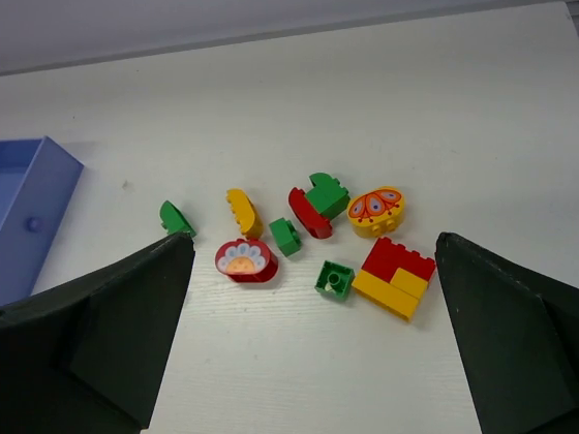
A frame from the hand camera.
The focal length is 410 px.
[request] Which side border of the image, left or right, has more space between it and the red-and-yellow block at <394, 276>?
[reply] left
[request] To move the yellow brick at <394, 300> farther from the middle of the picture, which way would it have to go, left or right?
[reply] right
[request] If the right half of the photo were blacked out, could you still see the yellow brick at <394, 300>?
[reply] no
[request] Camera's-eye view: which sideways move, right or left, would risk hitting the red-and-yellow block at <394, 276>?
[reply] right
